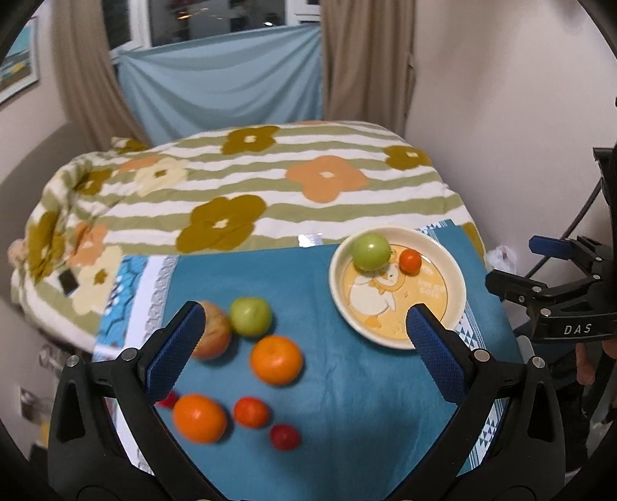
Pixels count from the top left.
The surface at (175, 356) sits 7.7 centimetres from the camera.
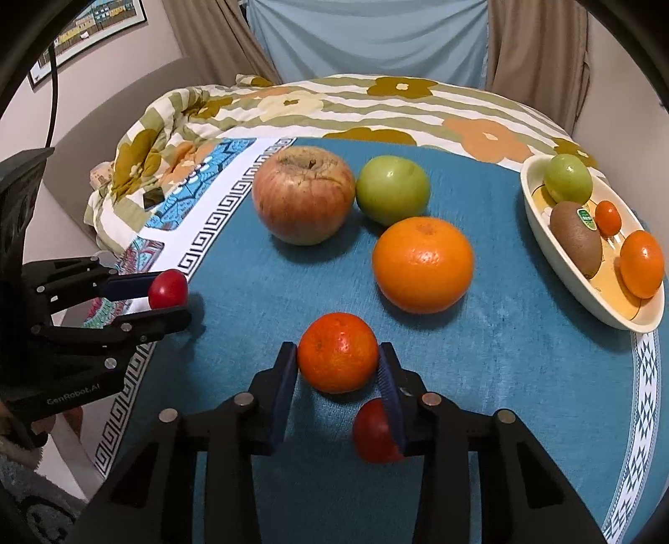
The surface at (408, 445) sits 6.2 centimetres from the camera.
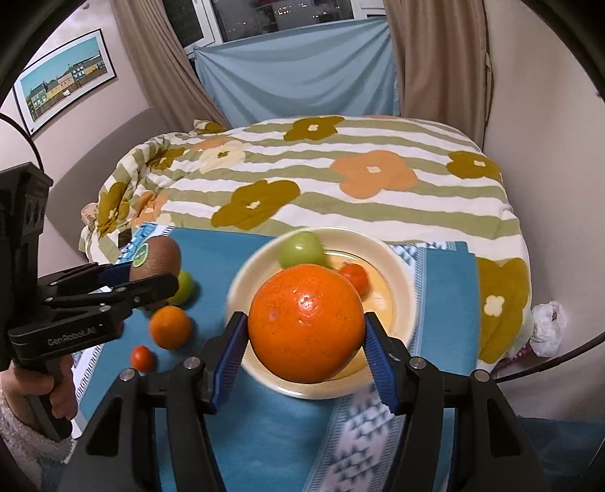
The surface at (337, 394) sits 16.9 centimetres from the camera.
